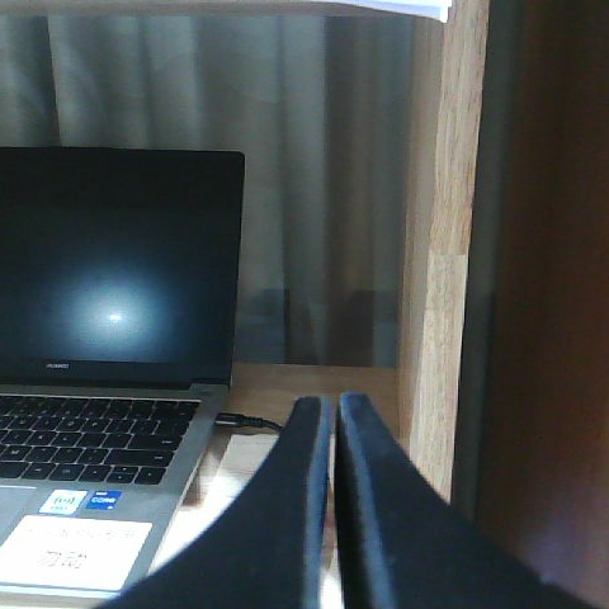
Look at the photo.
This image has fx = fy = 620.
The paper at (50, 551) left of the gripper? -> yes
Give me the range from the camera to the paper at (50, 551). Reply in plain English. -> It's about 35.7 centimetres away.
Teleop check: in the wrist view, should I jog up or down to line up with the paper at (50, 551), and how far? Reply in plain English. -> Jog 19.9 centimetres down.
